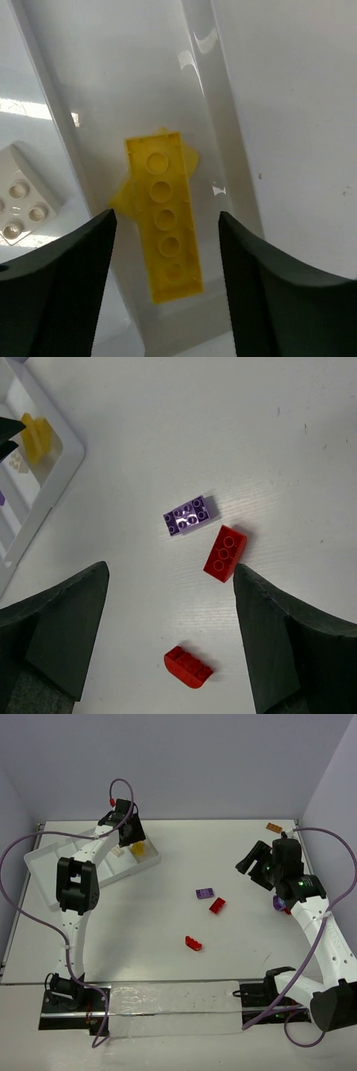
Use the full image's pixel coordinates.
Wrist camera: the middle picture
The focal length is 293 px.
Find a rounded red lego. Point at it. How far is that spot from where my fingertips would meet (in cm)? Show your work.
Where the fingertips would meet: at (169, 570), depth ~ 14.9 cm
Rounded red lego: at (188, 667), depth ~ 38.5 cm
Ahead = object depth - fingertip depth = 38.5 - 14.9 = 23.6 cm
Right of the fingertips ~ 1.7 cm
Down from the fingertips ~ 15.8 cm
Distance = sqrt(ahead**2 + right**2 + down**2) = sqrt(23.6**2 + 1.7**2 + 15.8**2) = 28.5 cm
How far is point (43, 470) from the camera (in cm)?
50.4
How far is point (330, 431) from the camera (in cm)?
30.0
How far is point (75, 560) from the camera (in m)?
0.521
